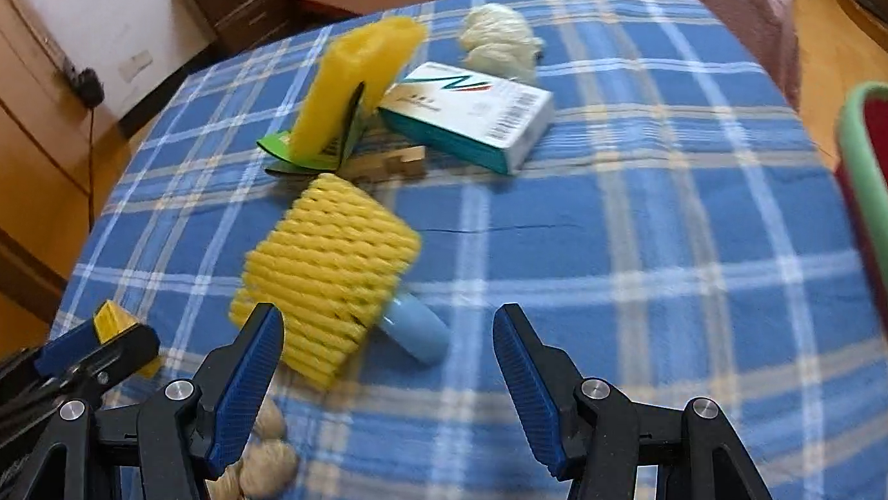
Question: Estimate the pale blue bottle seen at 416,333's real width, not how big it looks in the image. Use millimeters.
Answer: About 18 mm.

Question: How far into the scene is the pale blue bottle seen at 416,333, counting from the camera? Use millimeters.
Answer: About 142 mm.

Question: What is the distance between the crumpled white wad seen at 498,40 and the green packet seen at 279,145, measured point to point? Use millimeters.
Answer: About 140 mm.

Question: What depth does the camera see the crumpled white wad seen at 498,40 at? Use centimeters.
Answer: About 21.1 cm.

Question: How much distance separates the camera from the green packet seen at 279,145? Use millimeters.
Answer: About 220 mm.

